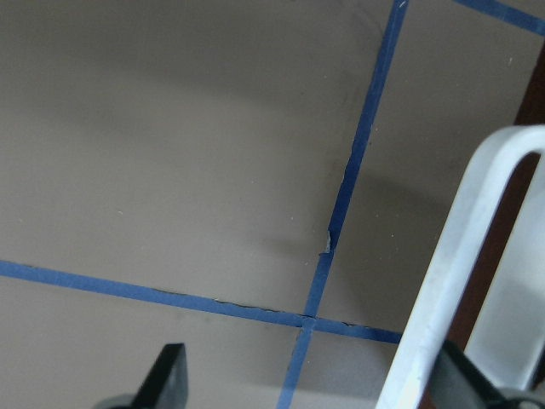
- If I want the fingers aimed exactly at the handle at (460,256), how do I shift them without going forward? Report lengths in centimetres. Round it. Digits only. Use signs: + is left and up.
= (-6, 4)
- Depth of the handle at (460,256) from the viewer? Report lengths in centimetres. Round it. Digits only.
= 14
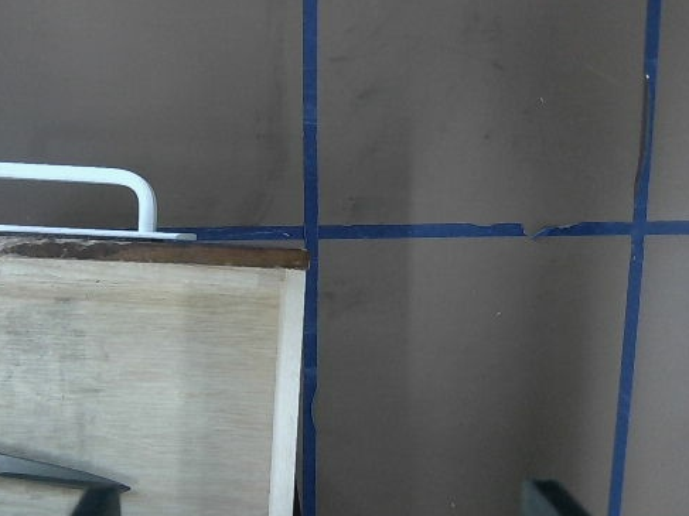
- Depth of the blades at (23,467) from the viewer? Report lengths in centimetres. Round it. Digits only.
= 36
